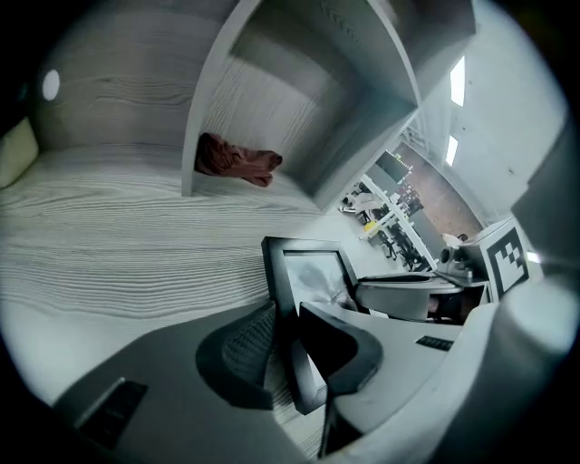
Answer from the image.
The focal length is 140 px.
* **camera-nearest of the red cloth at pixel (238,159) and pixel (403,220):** red cloth at pixel (238,159)
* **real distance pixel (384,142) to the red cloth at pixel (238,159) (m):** 0.25
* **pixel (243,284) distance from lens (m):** 0.12
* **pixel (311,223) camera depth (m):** 0.25
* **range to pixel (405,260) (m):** 2.87
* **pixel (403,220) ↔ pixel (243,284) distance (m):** 2.29
